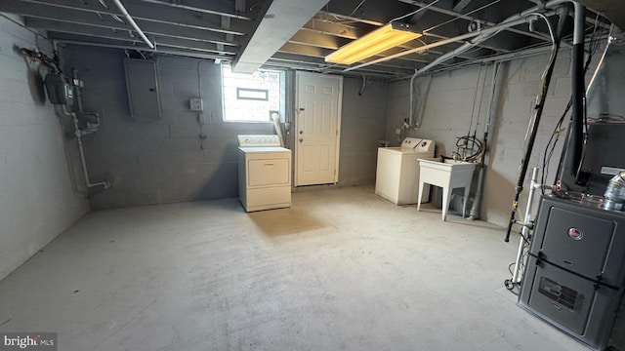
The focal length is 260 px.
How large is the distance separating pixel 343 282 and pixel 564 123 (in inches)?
109

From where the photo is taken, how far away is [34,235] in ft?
7.76

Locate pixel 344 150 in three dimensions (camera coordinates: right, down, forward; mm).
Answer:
(614, -482, 4957)

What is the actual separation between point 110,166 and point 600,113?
5006 millimetres

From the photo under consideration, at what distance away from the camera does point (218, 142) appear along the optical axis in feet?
13.3

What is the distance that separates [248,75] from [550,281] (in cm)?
425

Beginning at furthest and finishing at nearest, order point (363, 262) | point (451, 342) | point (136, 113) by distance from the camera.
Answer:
point (136, 113)
point (363, 262)
point (451, 342)

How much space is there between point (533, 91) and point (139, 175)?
5.11 meters

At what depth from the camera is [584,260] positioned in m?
1.50

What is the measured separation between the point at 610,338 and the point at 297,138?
155 inches

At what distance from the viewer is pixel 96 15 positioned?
2322 millimetres

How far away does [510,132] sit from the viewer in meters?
3.13

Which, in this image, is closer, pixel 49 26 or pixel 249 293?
pixel 249 293

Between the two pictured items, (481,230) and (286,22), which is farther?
(481,230)

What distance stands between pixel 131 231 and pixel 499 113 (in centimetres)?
462

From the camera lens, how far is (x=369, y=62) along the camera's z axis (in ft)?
11.3

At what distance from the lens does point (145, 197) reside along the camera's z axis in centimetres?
375

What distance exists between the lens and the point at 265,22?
6.02 feet

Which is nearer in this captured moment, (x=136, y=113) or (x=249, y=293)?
(x=249, y=293)

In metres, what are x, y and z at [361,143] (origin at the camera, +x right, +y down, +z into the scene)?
(0.98, -0.63, 5.07)

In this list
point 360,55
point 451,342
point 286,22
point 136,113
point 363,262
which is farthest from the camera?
point 136,113

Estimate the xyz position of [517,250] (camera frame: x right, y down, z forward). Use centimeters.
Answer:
(212, 78, 266)

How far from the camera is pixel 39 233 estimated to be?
8.00ft
